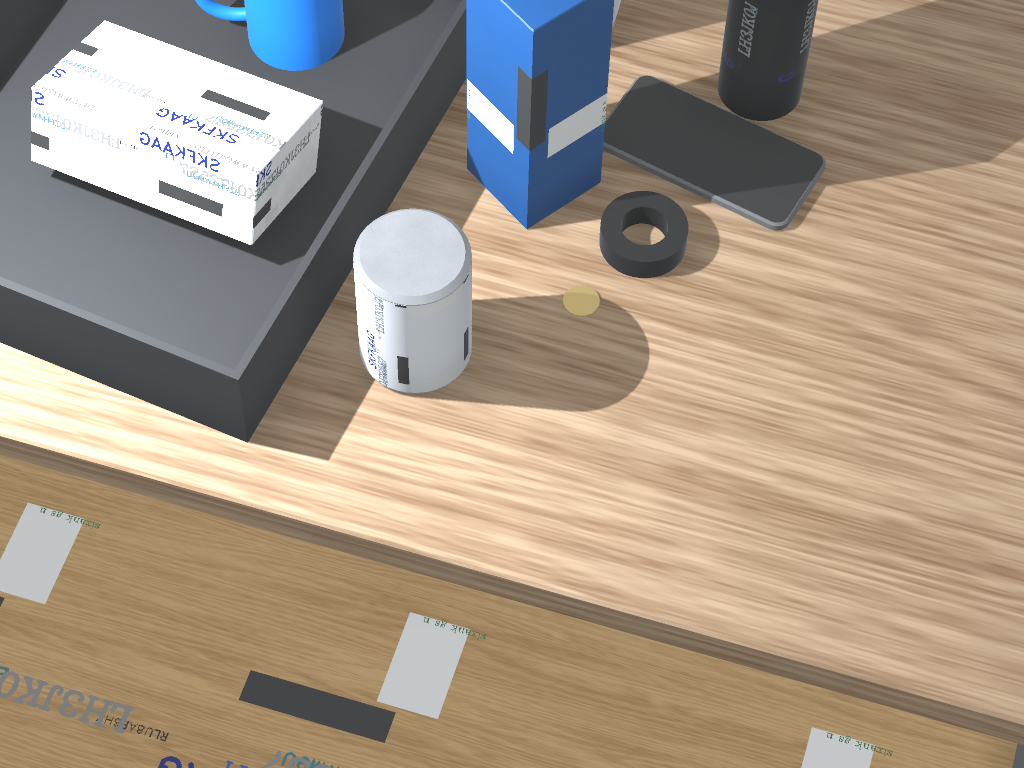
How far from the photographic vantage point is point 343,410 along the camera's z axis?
1574 millimetres

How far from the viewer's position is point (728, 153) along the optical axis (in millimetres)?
1681

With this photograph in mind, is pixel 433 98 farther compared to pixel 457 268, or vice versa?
pixel 433 98

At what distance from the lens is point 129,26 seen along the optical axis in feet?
5.716

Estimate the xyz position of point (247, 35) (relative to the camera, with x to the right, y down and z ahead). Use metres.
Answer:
(-0.190, -0.250, 1.739)

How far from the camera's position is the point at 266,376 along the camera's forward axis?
60.86 inches

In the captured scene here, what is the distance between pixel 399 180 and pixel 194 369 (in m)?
0.234

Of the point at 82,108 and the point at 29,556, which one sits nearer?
the point at 82,108

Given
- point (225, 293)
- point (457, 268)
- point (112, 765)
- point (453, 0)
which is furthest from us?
point (112, 765)

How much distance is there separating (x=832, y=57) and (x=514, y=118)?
11.46 inches

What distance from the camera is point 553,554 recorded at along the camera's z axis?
1.519m

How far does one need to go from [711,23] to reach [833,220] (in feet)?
0.630

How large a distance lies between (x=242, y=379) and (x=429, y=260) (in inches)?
5.42

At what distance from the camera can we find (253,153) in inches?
62.24

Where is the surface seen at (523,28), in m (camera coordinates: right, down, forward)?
(0.007, -0.219, 1.489)

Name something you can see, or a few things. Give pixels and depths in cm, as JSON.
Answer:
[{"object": "coin", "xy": [581, 301], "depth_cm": 162.0}]

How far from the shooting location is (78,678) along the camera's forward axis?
221.7cm

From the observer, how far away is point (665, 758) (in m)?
2.183
